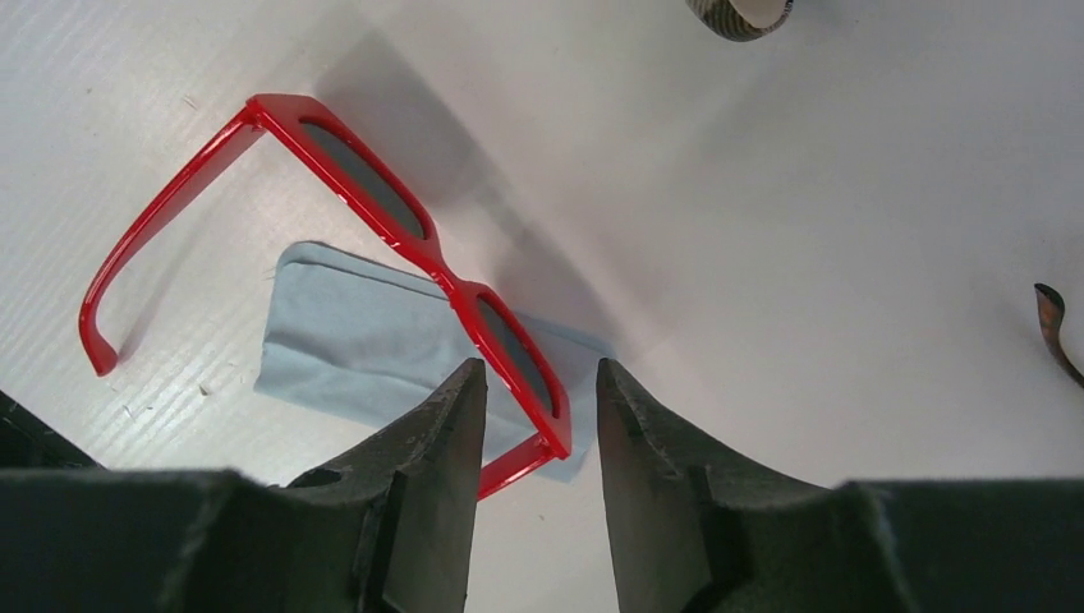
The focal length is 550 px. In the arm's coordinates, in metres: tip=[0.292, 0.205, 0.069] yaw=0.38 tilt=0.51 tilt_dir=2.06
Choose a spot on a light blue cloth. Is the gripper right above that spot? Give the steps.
Light blue cloth: pixel (367, 344)
Spot straight below the gripper: (550, 292)
Gap right in the picture: about -0.071 m
Gap up in the picture: about -0.022 m
Picture right, in the arm's axes = (cos(yaw), sin(yaw)) = (cos(0.38), sin(0.38)) = (0.929, 0.371)
Picture up, in the arm's axes = (-sin(yaw), cos(yaw)) = (-0.371, 0.929)
Move = gap right * picture right + gap up * picture up = -0.071 * (0.929, 0.371) + (-0.022) * (-0.371, 0.929) = (-0.058, -0.047) m
Target = tip + move = (0.292, 0.205) + (-0.058, -0.047) = (0.234, 0.158) m
Length of the move = sqrt((-0.058)^2 + (-0.047)^2) = 0.075 m
Lined up (within 0.02 m)? 0.075 >= 0.02, so no
